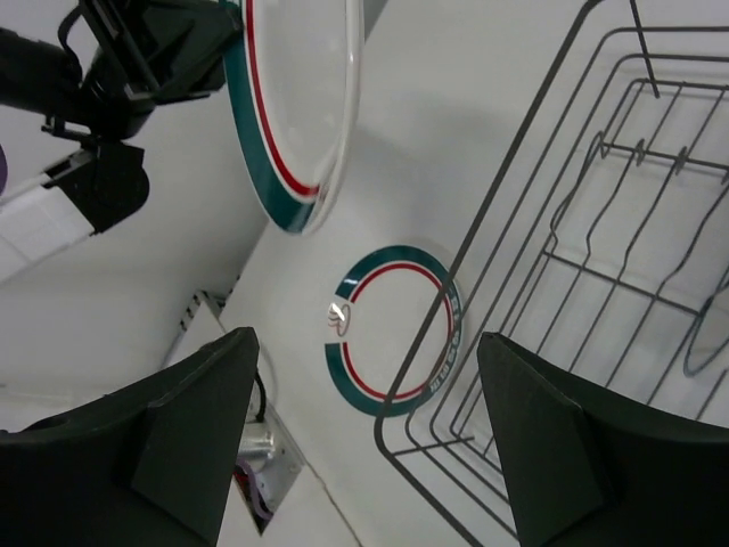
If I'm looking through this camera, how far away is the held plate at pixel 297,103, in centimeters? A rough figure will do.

25 centimeters.

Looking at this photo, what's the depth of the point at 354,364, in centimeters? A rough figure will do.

55 centimeters.

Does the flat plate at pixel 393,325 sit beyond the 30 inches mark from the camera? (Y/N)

N.

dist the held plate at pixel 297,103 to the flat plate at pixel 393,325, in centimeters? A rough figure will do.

32 centimeters.

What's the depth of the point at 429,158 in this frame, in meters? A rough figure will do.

0.55 meters.

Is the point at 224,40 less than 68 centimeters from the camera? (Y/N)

Y.

